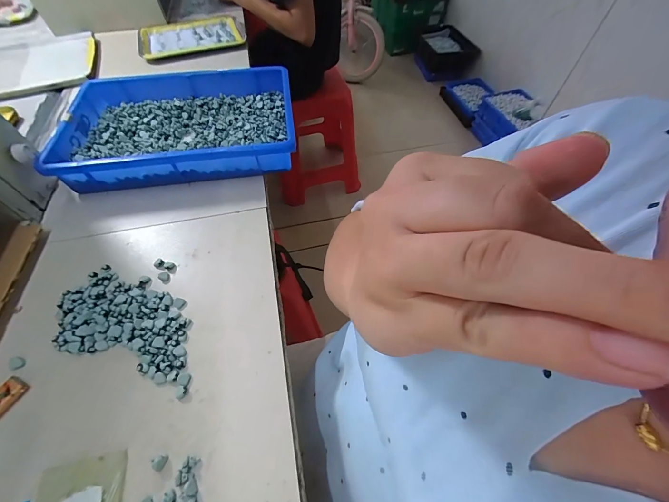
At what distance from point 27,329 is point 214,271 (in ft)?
0.705

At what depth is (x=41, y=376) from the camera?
31.3 cm

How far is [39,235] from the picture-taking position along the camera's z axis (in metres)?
0.408

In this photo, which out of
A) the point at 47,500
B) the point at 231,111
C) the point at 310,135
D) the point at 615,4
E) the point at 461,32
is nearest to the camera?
the point at 47,500

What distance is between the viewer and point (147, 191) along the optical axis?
47.2 centimetres

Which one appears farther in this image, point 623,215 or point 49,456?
point 49,456

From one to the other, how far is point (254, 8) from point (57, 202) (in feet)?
2.676

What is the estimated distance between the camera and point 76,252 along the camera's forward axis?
16.01 inches

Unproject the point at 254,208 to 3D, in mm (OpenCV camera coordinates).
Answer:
(-123, -65, 453)

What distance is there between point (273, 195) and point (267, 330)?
1.163 meters

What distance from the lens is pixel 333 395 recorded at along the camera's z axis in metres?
0.354

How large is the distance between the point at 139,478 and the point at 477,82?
2.616m

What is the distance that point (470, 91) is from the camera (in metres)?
1.996

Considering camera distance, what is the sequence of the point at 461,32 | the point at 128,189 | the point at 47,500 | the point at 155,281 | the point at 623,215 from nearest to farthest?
the point at 623,215
the point at 47,500
the point at 155,281
the point at 128,189
the point at 461,32

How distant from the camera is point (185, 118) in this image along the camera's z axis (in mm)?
555

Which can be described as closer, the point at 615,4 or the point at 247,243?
the point at 247,243

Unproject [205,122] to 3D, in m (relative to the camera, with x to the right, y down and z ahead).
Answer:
(-0.244, -0.243, 0.556)

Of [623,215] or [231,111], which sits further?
[231,111]

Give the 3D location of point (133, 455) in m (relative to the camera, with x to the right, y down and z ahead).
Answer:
(-0.188, 0.191, 0.276)

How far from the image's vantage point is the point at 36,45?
2.519ft

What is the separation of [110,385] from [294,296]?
0.441 m

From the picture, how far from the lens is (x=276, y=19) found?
883 mm

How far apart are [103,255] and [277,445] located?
34.0 centimetres
